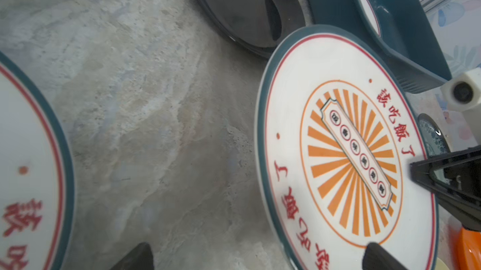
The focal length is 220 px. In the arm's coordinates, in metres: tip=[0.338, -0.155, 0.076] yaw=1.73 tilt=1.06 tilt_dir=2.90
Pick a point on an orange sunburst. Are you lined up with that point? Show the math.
Orange sunburst: pixel (344, 163)
Where the gripper would land if it went straight down: (204, 248)
Error right in the image ≈ 0.071 m
Error up in the image ≈ 0.048 m
Image right, in the arm's axes = (cos(yaw), sin(yaw)) = (cos(1.73), sin(1.73)) = (-0.159, 0.987)
Image up, in the arm's axes = (-sin(yaw), cos(yaw)) = (-0.987, -0.159)
Move = error right × image right + error up × image up = 0.071 × (-0.159, 0.987) + 0.048 × (-0.987, -0.159) = (-0.059, 0.062) m
New position = tip + move = (0.338, -0.155) + (-0.059, 0.062) = (0.279, -0.093) m
Length of the move = √((-0.059)² + 0.062²) = 0.086 m
Lined up (within 0.02 m)? 0.086 ≥ 0.02, so no
